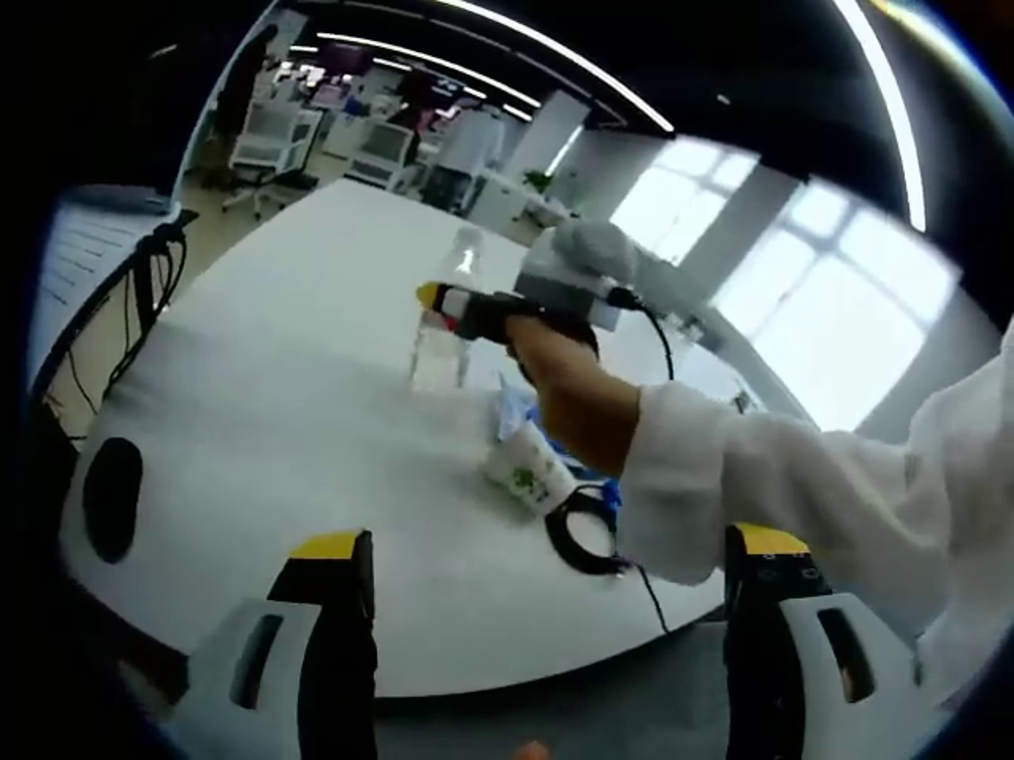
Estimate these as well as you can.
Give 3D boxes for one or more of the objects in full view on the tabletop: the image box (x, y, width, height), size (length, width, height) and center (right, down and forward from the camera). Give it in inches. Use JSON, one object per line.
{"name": "white paper cup", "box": [483, 420, 94, 95], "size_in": [3.2, 1.6, 2.6], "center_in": [0.7, 3.9, 12.5]}

